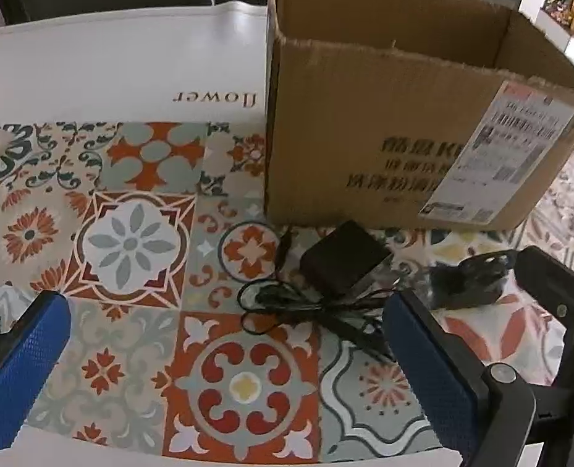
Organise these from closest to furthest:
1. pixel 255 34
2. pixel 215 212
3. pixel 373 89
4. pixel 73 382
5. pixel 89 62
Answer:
pixel 373 89, pixel 73 382, pixel 215 212, pixel 89 62, pixel 255 34

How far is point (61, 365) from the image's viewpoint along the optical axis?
215 millimetres

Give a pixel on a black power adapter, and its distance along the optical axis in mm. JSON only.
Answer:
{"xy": [345, 258], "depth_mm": 254}

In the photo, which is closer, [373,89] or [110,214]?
[373,89]

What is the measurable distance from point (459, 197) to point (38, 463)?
1.137 feet

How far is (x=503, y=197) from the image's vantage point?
268 mm

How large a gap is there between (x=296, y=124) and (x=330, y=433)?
189mm

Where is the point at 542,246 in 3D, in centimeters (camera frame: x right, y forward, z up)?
(25.0, 31.0, -2.1)

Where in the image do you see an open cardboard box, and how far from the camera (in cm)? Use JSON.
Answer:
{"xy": [410, 112], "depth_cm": 20.2}

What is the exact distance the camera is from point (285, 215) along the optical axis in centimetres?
28.3

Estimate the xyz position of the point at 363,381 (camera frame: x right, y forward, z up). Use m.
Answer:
(0.053, 0.237, -0.098)

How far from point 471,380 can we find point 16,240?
32.6cm

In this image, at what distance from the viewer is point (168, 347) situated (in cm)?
23.5

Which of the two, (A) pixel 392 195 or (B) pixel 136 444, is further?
(A) pixel 392 195

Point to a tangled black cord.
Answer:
[293,307]

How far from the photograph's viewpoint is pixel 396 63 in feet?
0.58

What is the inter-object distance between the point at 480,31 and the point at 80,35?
0.54m

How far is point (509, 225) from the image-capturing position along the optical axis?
30.1 centimetres

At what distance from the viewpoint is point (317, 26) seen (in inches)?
11.61

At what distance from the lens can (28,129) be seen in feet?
1.10
